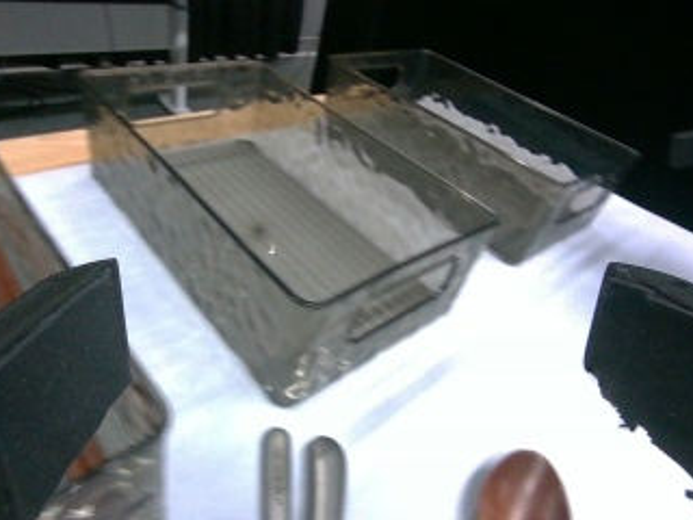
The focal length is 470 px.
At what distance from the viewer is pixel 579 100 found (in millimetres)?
1107

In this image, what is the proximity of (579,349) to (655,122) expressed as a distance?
89.9 centimetres

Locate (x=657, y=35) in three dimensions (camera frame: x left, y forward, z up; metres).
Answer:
(-0.610, 0.970, 0.443)

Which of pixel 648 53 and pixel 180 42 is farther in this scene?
pixel 180 42

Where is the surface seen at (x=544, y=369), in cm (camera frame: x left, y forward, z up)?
(-12.5, 30.7, -7.0)

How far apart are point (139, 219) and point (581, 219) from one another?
372mm

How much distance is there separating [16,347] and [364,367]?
0.746 ft

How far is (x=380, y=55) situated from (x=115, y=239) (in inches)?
13.60

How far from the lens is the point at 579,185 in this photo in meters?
0.36

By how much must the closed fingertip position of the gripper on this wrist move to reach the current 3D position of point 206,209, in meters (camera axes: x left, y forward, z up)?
(0.069, 0.110, 0.032)

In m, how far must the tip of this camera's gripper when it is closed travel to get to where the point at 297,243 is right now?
0.23

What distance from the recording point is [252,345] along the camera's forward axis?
23.7 centimetres

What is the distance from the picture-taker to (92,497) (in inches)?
5.01

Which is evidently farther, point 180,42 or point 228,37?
point 228,37

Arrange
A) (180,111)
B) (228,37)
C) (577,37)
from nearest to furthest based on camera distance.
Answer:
(180,111)
(577,37)
(228,37)

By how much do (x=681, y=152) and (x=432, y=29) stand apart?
1.11m

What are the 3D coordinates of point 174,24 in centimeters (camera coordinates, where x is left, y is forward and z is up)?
(59.5, 157.5, 81.0)

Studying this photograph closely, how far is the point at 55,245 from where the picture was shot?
0.18 metres

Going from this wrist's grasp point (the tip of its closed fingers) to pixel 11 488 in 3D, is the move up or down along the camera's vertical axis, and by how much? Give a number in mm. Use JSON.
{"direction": "down", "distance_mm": 21}

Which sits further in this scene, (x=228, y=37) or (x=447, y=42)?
(x=228, y=37)

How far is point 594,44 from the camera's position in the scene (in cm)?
105.5

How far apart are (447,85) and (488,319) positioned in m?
0.32

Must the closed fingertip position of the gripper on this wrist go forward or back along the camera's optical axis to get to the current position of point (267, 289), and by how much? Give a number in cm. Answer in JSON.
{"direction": "forward", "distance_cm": 9.1}

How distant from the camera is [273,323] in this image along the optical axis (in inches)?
8.40

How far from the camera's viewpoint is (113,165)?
0.31 meters

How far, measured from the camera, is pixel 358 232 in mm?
373

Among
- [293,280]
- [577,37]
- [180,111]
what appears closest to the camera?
[293,280]
